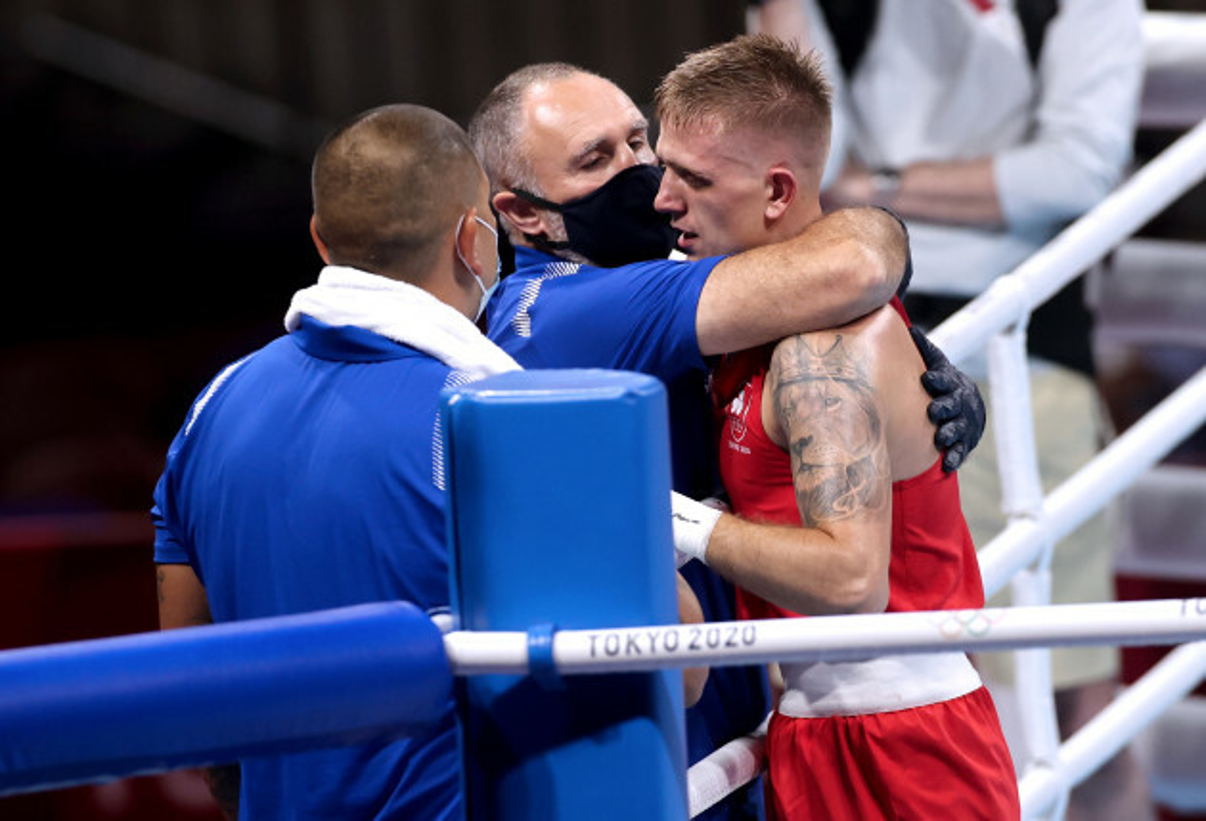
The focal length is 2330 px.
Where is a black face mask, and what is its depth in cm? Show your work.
Location: (613, 221)
Endpoints: (525, 234), (669, 217)
Size in pixels = sqrt((669 - 525)^2 + (234 - 217)^2) = 145 px
True size: about 17.4 cm
Depth = focal length * true size / size in pixels = 2330 * 17.4 / 145 = 279.6 cm
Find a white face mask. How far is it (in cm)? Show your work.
Location: (479, 280)
Endpoints: (475, 217), (481, 316)
Size in pixels = sqrt((481 - 475)^2 + (316 - 217)^2) = 99 px
True size: about 11.3 cm
Depth = focal length * true size / size in pixels = 2330 * 11.3 / 99 = 265.9 cm
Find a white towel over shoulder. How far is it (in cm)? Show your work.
Location: (399, 318)
Endpoints: (301, 289), (517, 366)
Size in pixels = sqrt((517 - 301)^2 + (366 - 289)^2) = 229 px
True size: about 24.2 cm
Depth = focal length * true size / size in pixels = 2330 * 24.2 / 229 = 246.2 cm
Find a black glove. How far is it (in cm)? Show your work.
Location: (950, 404)
Endpoints: (919, 330), (965, 458)
Size in pixels = sqrt((965 - 919)^2 + (458 - 330)^2) = 136 px
True size: about 14.9 cm
Depth = focal length * true size / size in pixels = 2330 * 14.9 / 136 = 255.3 cm
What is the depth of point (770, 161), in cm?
259.8
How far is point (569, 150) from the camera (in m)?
2.811
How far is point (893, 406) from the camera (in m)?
2.497
